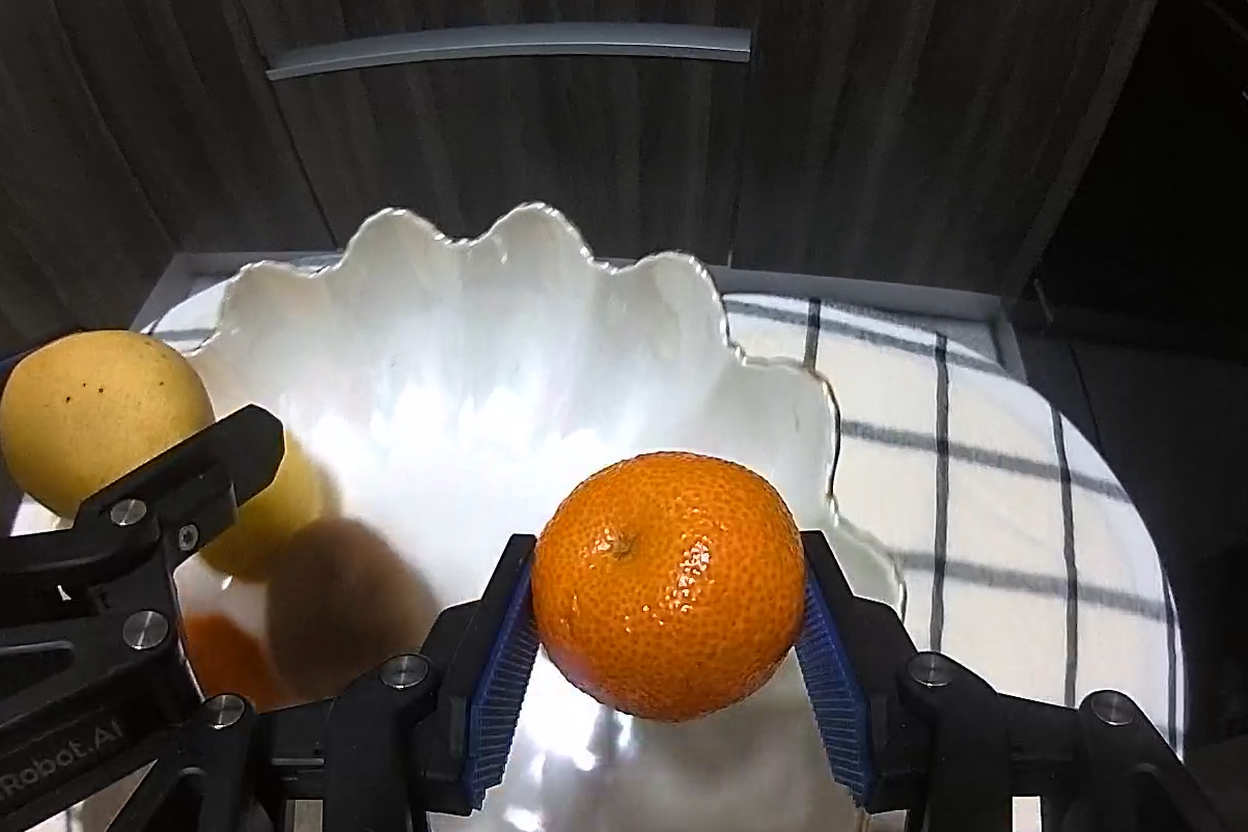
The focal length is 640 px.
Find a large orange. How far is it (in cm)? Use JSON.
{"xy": [668, 567], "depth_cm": 9.3}
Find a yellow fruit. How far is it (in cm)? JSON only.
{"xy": [294, 498], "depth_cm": 19.6}
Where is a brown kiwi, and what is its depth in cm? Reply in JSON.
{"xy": [345, 601], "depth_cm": 16.7}
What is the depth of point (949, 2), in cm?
51.3
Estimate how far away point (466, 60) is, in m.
0.627
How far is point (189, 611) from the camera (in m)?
0.177
